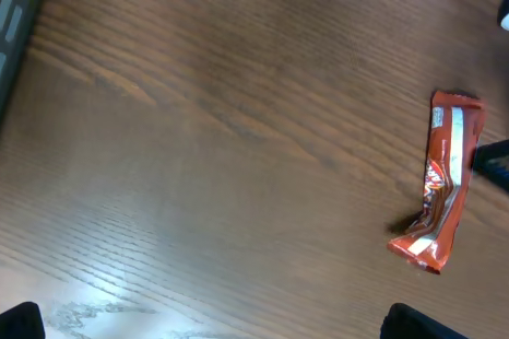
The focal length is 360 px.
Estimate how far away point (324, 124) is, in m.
0.337
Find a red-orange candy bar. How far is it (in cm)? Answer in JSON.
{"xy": [425, 242], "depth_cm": 31.8}
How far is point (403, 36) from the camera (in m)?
0.336
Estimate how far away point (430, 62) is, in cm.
34.0
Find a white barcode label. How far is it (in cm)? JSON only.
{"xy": [438, 110], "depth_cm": 33.9}
